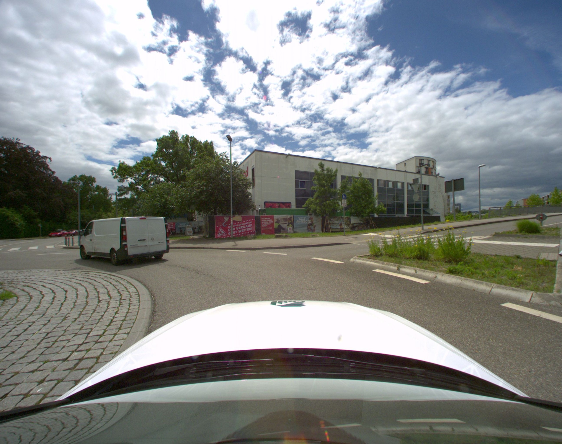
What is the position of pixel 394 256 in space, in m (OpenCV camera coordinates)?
(3.53, 1.15, 6.80)

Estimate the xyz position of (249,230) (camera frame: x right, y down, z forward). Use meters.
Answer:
(-3.22, 0.87, 19.04)

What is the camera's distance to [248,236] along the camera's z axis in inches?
672

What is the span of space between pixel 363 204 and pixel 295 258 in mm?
18586

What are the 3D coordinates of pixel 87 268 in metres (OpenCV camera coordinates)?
(-7.65, 1.82, 8.15)

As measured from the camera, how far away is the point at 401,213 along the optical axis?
127 ft

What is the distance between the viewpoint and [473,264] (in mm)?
5568

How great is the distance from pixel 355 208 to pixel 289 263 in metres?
19.8

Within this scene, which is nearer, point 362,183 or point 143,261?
point 143,261

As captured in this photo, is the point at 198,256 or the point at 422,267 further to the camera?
the point at 198,256

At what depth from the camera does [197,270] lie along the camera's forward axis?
7079mm

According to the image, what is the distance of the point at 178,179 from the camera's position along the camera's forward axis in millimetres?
34752

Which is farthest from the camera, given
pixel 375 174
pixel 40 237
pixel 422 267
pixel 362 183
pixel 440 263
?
pixel 40 237

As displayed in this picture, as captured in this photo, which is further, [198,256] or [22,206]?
[22,206]

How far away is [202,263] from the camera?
27.1 feet

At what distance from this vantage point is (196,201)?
53.6 ft

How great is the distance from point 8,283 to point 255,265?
22.5 ft

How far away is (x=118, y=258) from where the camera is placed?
27.0 ft

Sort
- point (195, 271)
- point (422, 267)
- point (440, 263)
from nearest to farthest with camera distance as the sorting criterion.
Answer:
point (422, 267)
point (440, 263)
point (195, 271)

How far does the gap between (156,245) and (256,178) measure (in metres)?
18.4

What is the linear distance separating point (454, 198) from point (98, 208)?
315 ft

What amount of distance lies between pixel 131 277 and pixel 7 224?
5664cm

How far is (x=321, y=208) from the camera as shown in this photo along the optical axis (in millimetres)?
21862
